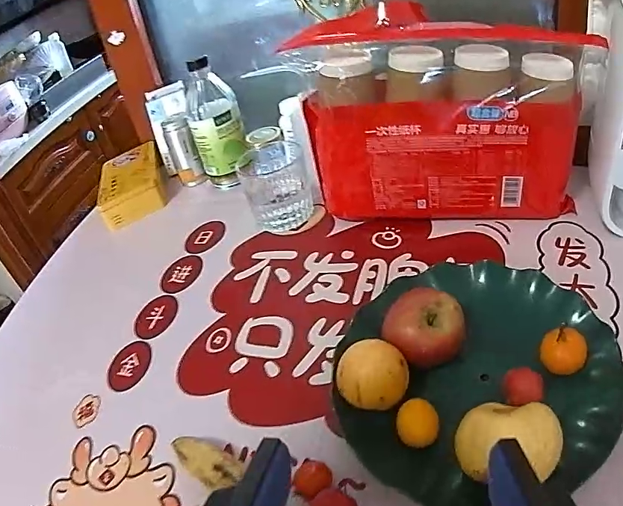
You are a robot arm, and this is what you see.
Depth estimate for the spotted banana at 208,457, please. Report lengths in millimeters.
Answer: 317 mm
Estimate how far from the lens the dark green plate at 506,301 is. Report lengths in millimeters.
Answer: 385 mm
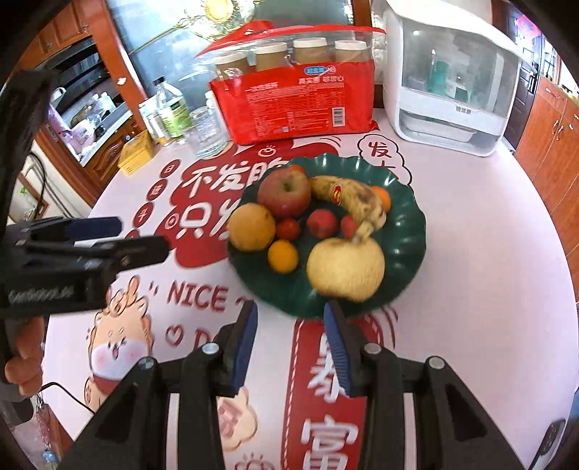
Depth estimate for the surface at 148,283, please. Report lengths in millimeters.
Answer: 279 mm
Estimate how far from the lens the green scalloped plate at 405,253 is. Report lengths in millimeters.
Answer: 217 mm
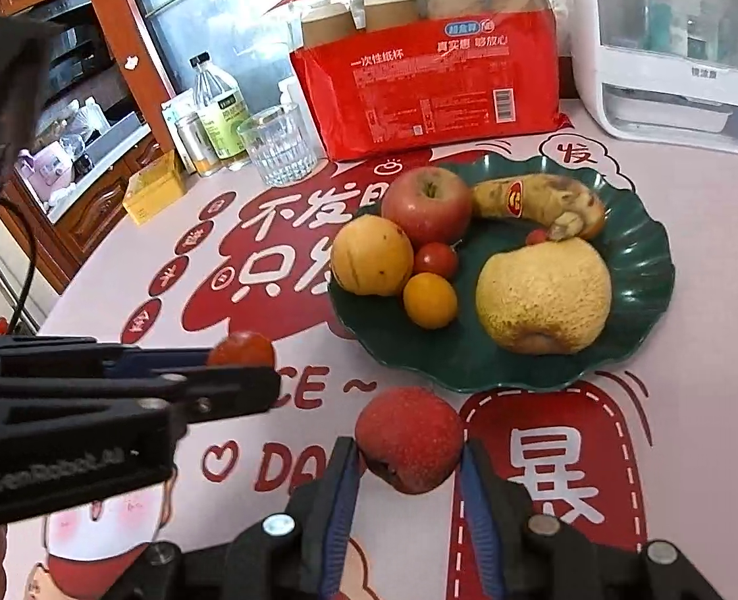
Depth estimate for the banana at 533,200, please. Report lengths in millimeters.
Answer: 231 mm
Estimate how far from the lens the surface at 297,401 is. Report lengths in millimeters.
Answer: 246 mm
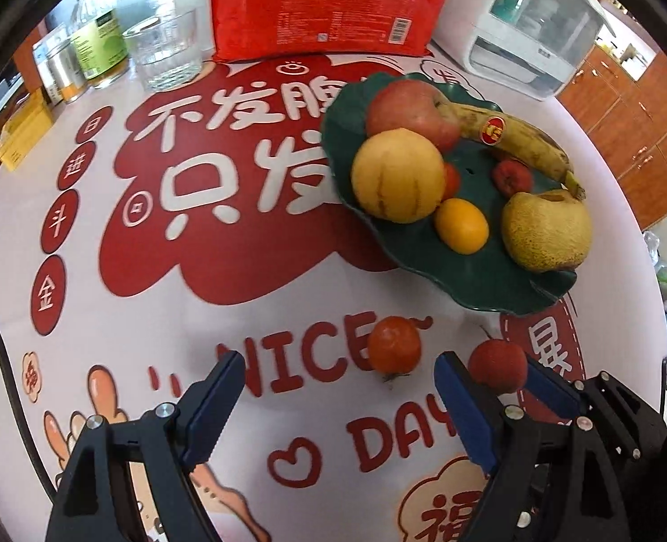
Depth estimate for the surface at 203,169, please. Report lengths in millimeters.
Answer: 173 mm
Estimate how far from the lens the dark green leaf-shaped plate at 468,287 is. Report lengths in millimeters.
Answer: 144 mm
